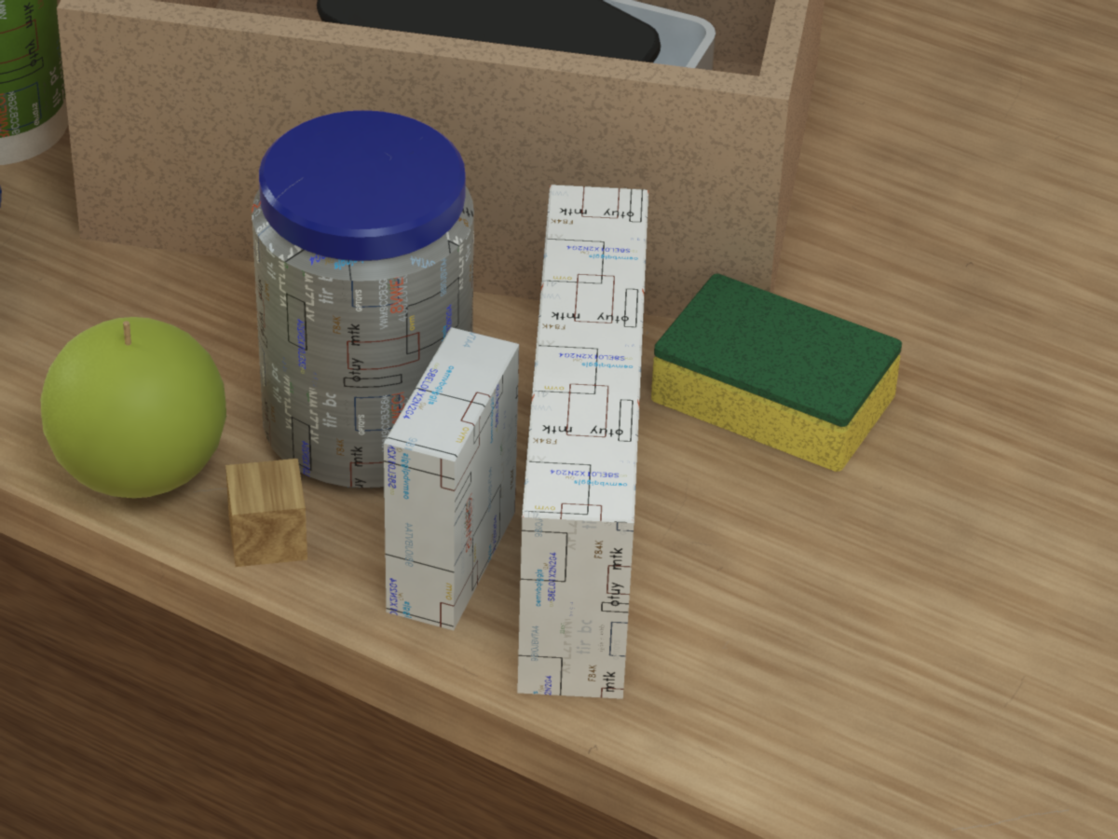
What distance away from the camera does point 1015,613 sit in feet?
3.757

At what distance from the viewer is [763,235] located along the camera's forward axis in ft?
4.041

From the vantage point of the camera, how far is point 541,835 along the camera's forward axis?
184.2 cm

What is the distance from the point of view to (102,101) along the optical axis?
49.04 inches

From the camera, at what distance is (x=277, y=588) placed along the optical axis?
1.144 meters

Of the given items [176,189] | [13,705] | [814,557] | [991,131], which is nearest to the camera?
[814,557]

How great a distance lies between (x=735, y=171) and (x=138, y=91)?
0.819 feet

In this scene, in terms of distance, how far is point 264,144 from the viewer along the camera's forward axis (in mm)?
1246

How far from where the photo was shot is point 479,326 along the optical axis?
1262 mm

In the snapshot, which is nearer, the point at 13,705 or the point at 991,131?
the point at 991,131

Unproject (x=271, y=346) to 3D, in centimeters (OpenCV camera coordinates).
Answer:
(-11.1, -2.8, 115.4)

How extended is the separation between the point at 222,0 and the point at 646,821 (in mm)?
522

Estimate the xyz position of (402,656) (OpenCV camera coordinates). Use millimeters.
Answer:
(-59, 89, 1119)

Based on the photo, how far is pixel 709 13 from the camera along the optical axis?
1389 mm

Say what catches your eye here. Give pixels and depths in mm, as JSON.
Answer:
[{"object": "box", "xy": [583, 445], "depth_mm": 1073}]

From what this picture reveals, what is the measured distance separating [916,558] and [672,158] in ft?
0.629

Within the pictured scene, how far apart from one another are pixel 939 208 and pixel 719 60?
14.1cm

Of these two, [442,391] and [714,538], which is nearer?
[442,391]
